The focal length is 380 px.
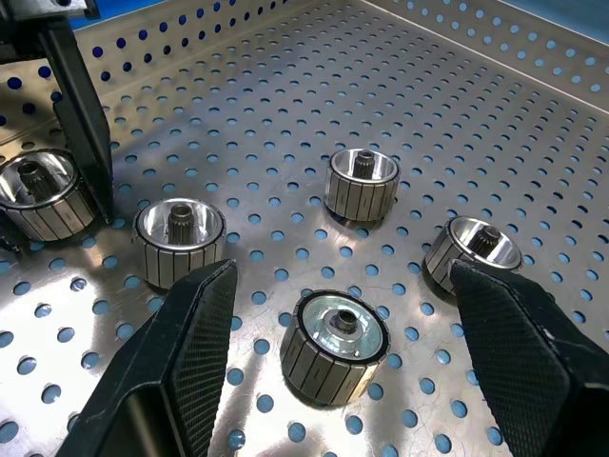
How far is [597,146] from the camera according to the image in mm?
263

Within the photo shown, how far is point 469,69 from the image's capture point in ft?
1.001

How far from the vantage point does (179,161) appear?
0.677 ft

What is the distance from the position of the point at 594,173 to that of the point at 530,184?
5.4cm

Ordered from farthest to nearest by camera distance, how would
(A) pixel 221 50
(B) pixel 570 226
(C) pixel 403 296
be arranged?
(A) pixel 221 50 → (B) pixel 570 226 → (C) pixel 403 296

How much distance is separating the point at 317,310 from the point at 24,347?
0.108 metres

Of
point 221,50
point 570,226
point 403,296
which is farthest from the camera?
point 221,50

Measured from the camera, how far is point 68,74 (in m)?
0.138

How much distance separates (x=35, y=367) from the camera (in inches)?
5.20

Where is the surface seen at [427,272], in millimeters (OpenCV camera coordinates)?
(62, 21, 183)

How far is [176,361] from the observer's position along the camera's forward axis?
6.1 centimetres

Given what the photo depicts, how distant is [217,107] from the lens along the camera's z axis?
0.782ft

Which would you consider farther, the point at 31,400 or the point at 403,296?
the point at 403,296

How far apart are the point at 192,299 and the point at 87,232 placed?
121 mm

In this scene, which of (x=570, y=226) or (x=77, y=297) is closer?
(x=77, y=297)

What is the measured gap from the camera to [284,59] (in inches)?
11.03

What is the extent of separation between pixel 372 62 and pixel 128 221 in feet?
0.726

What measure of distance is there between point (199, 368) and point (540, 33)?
1.187ft

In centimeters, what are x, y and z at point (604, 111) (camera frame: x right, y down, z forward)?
(24.2, -9.3, 29.4)

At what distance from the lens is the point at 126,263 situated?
162mm

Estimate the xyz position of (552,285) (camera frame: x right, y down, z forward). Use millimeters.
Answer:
(127, 28, 187)

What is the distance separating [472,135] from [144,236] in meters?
0.219

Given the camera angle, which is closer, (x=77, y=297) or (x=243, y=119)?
(x=77, y=297)
